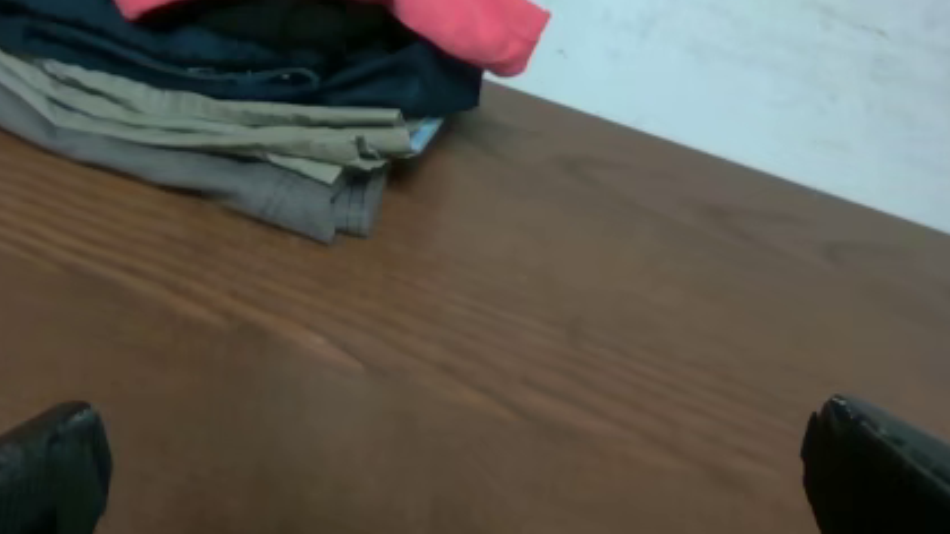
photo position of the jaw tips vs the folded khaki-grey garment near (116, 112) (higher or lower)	lower
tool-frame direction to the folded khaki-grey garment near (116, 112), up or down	down
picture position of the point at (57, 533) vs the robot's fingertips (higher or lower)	lower
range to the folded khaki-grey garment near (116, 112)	38 cm
